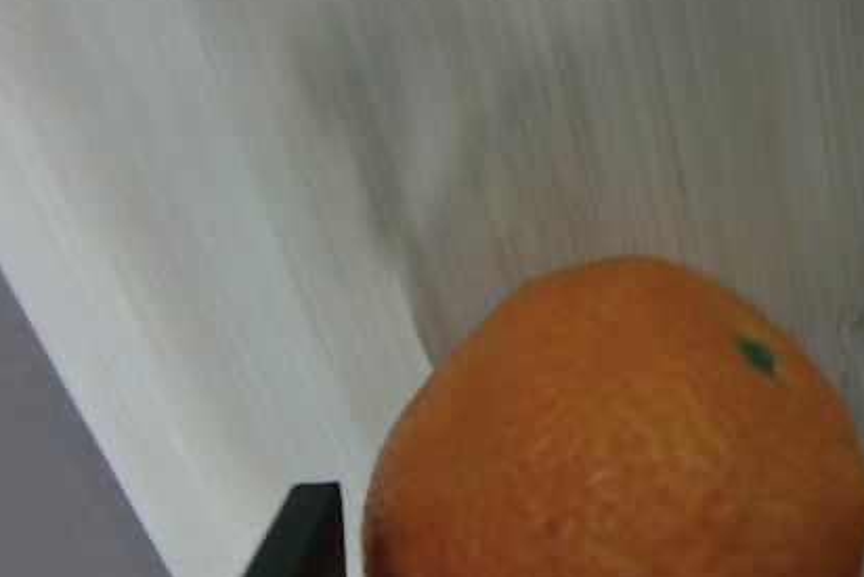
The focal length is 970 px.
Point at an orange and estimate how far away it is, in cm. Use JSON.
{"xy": [628, 473], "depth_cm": 12.1}
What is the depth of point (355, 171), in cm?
16.6
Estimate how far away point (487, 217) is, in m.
0.17
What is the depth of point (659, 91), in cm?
15.9
